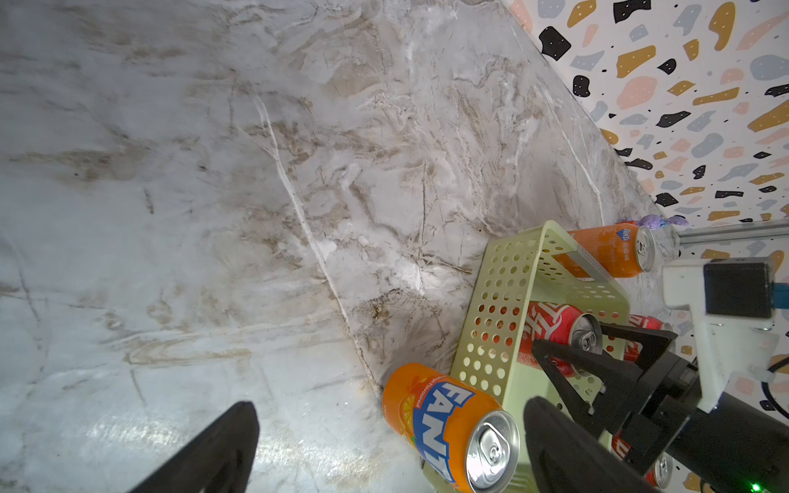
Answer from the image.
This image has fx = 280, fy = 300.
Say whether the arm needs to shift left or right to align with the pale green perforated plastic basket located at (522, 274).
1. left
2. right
2.
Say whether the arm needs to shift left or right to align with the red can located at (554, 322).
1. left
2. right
2.
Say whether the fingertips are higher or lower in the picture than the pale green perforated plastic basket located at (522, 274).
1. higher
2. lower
2.
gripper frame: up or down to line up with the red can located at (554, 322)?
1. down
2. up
1.
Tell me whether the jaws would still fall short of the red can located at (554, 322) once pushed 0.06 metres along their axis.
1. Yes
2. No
1.
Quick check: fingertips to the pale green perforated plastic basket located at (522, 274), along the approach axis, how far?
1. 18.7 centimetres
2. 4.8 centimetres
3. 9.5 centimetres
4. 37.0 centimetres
1.
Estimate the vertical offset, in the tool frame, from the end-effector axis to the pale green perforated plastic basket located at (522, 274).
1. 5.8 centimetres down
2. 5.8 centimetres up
1.
